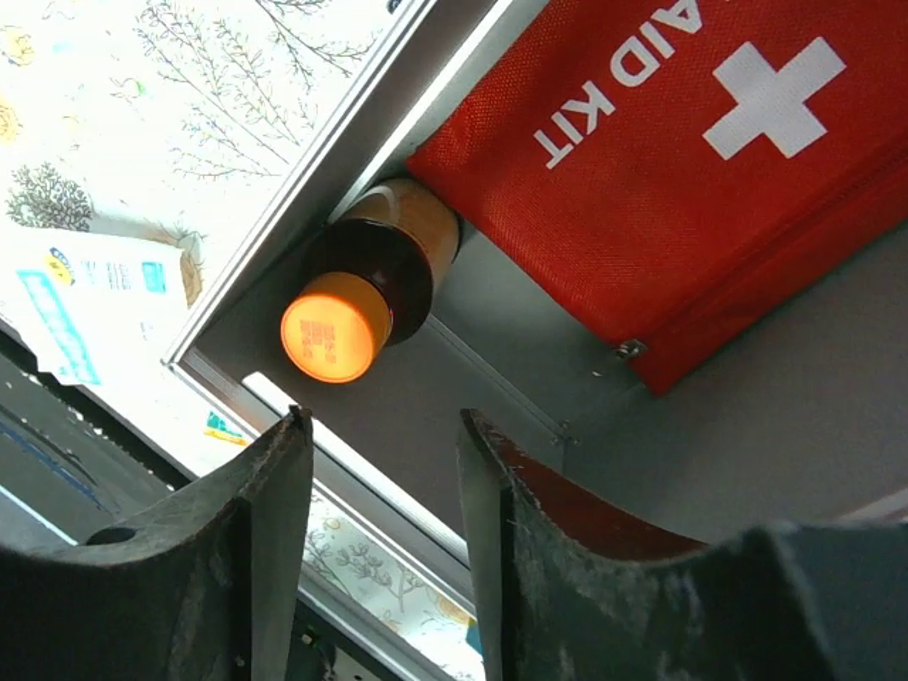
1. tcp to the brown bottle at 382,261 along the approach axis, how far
roughly 58 millimeters
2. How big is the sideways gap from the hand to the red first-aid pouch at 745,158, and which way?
111 millimeters right
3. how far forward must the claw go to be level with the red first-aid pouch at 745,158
roughly 83 millimeters
